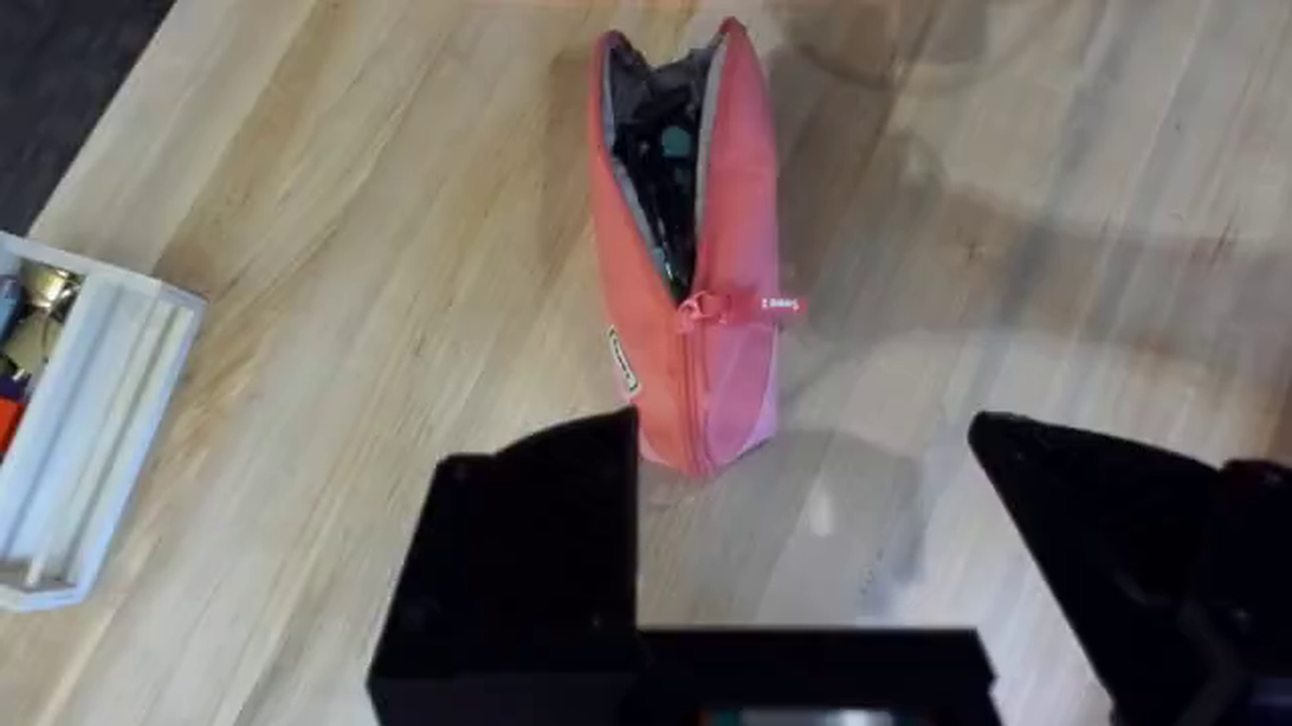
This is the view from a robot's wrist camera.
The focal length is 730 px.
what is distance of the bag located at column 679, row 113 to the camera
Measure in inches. 16.4
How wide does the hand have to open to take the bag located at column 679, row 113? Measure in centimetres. 9.2
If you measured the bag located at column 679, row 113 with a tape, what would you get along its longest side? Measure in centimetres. 22.3
